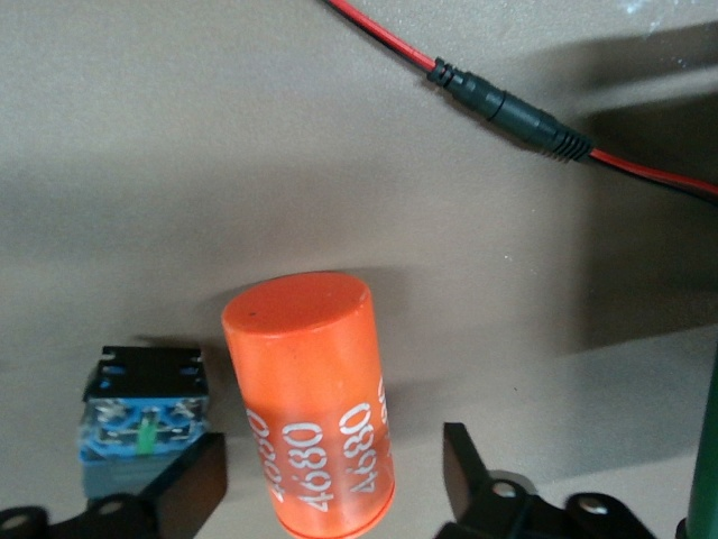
Query: In terms of distance from the camera, does point (653,348) exceed the plug located at (516,113)? Reply YES or NO.
Result: YES.
Query: Depth of the orange cylinder located at (313,404) from the viewer? Roughly is fine.
Result: Approximately 125 mm.
Query: What distance separates point (469,102) from the camera? Roughly is fine.
Result: Approximately 136 mm.
Query: Please determine how far apart the orange cylinder located at (313,404) and point (466,498) are. Roughly is fine.
Result: Approximately 49 mm.
Query: Between the plug located at (516,113) and point (469,102), what's the distance? Roughly is fine.
Result: Approximately 15 mm.
